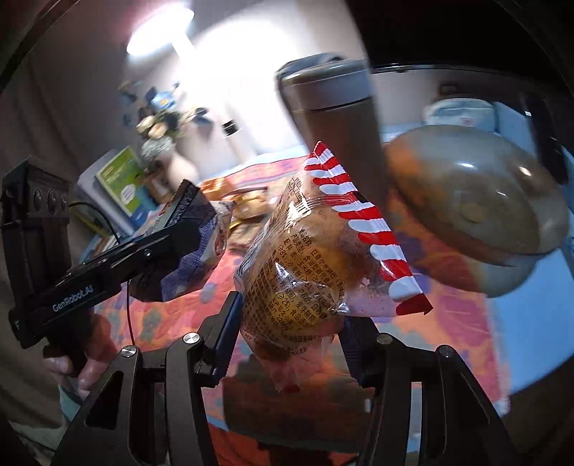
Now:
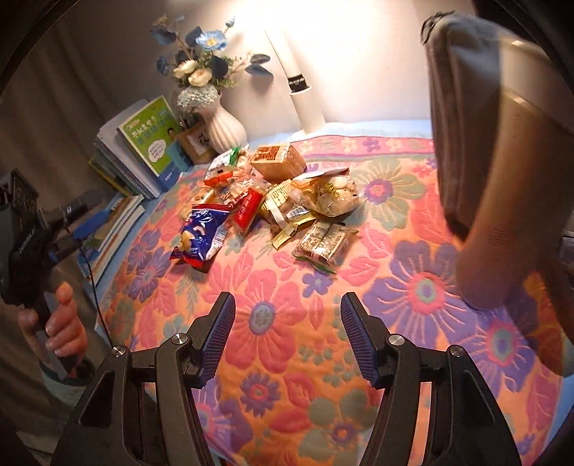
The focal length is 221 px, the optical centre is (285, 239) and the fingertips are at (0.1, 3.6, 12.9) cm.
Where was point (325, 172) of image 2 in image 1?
[241, 190]
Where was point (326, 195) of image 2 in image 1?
[242, 205]
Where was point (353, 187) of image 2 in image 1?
[262, 197]
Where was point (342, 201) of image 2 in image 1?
[252, 206]
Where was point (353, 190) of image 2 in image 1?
[262, 198]
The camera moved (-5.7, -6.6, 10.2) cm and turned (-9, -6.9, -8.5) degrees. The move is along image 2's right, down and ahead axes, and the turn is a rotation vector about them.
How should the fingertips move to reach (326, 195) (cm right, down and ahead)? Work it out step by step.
Match in image 1: (242, 205)
Lens distortion: small
With the camera's turn undone = (242, 205) rotated by (9, 6.9, 8.5) degrees = (276, 165)
Shift in x = 276 − 326 = -50 px
Pixels from centre = 276 − 285 = -9 px
Depth = (focal length × move right − pixels from centre × move ahead) / shift = (221 × (-5.7) − (-9) × 10.2) / (-50) = (-1259.7 − (-91.8)) / (-50) = -1167.9 / (-50) = 23.4 cm
Right of the camera ≈ 4.5 cm
Down from the camera ≈ -4.8 cm
Offset = (right, down, depth) − fingertips = (4.5, -4.8, 23.4) − (0.1, 3.6, 12.9) = (4.4, -8.4, 10.5) cm
Would closing now pinch that exact spot? no
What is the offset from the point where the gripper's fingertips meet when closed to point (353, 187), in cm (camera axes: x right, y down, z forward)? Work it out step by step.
Match in image 1: (262, 197)
Lens distortion: too large to triangulate
Estimated depth ≈ 23.8 cm
Right of the camera ≈ 7.8 cm
Down from the camera ≈ -5.9 cm
Offset = (right, down, depth) − fingertips = (7.8, -5.9, 23.8) − (0.1, 3.6, 12.9) = (7.7, -9.5, 10.9) cm
Would closing now pinch that exact spot? no
